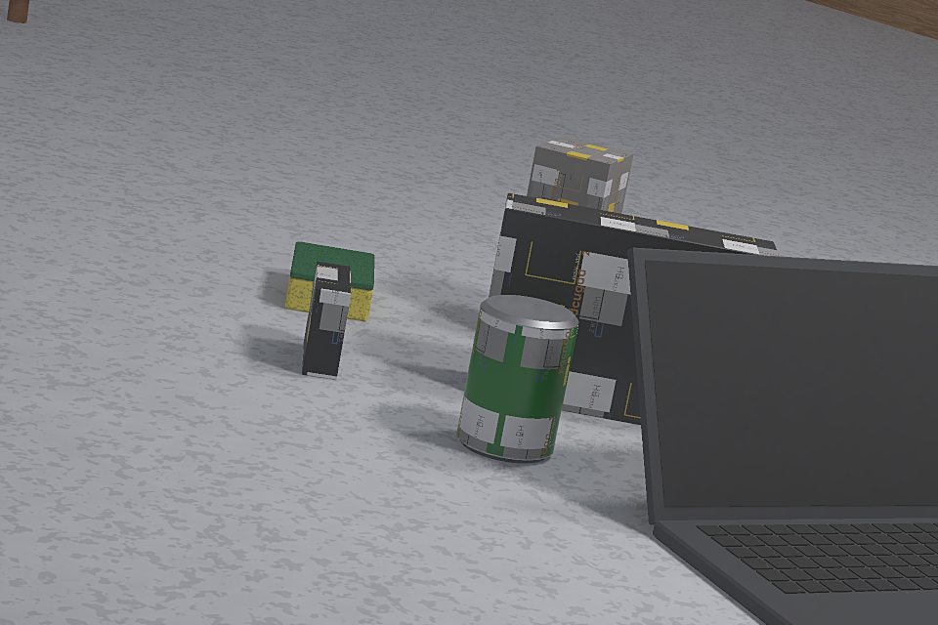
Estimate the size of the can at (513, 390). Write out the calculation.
Actual size ~ 12.5 cm
Endpoints: (500, 460), (532, 297)
Size in pixels = sqrt((532 - 500)**2 + (460 - 297)**2) = 166 px
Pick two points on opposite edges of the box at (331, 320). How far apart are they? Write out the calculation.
Actual size ~ 2.9 cm
Endpoints: (308, 317), (345, 323)
Size in pixels = sqrt((345 - 308)**2 + (323 - 317)**2) = 37 px
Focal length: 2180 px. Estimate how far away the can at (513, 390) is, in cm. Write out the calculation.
Depth = focal length * actual size / size in pixels = 2180 * 12.5 / 166 = 164.2 cm
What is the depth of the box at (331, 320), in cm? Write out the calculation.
Depth = focal length * actual size / size in pixels = 2180 * 2.9 / 37 = 170.9 cm
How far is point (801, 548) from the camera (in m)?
1.499
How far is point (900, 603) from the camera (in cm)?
143.3
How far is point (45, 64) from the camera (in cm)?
280.6
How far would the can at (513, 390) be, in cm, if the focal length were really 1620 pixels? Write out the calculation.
Depth = focal length * actual size / size in pixels = 1620 * 12.5 / 166 = 122.0 cm
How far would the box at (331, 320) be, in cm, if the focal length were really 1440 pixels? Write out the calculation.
Depth = focal length * actual size / size in pixels = 1440 * 2.9 / 37 = 112.9 cm
